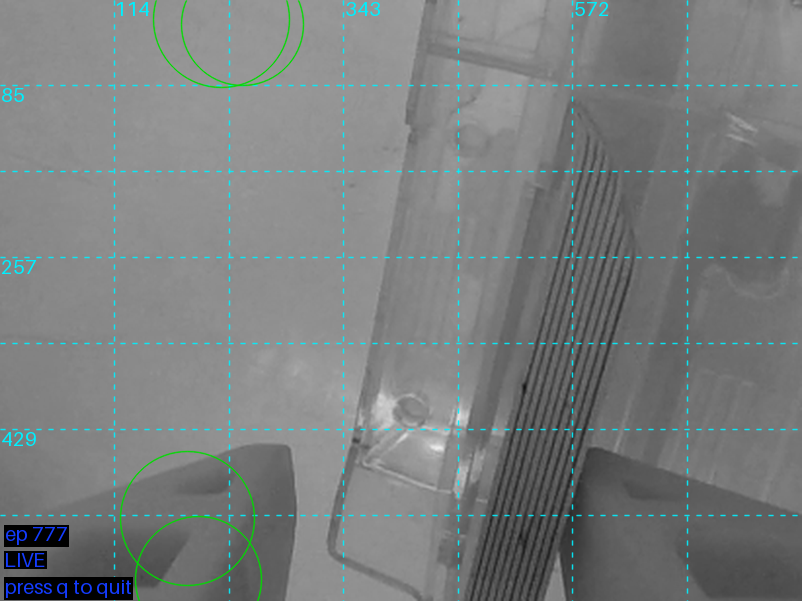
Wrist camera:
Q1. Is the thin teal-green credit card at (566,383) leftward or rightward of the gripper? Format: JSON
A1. {"value": "right"}

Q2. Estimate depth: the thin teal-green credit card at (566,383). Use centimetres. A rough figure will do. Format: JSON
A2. {"value_cm": 8}

